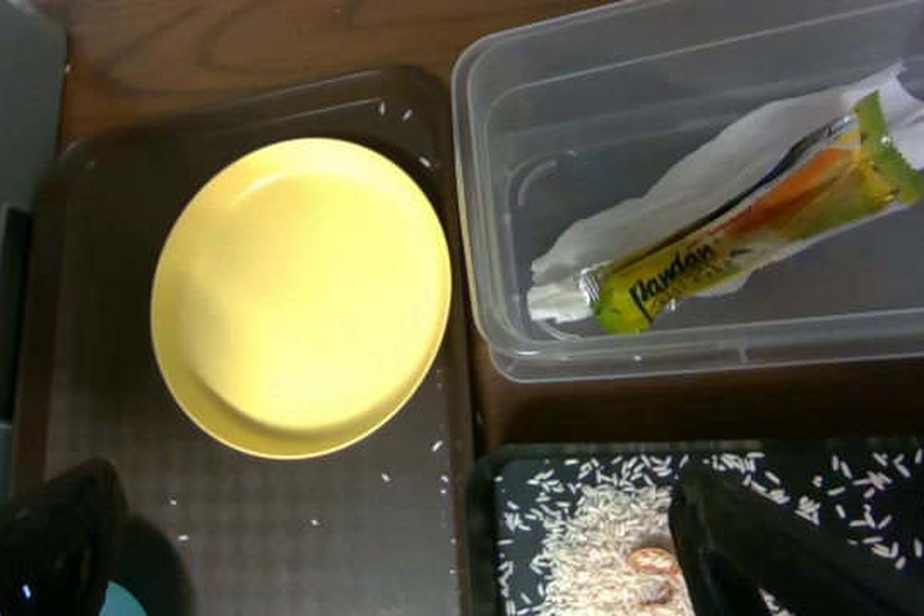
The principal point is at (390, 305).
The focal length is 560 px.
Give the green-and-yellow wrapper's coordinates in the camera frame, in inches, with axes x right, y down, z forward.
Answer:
(7.2, -2.0, 8.8)
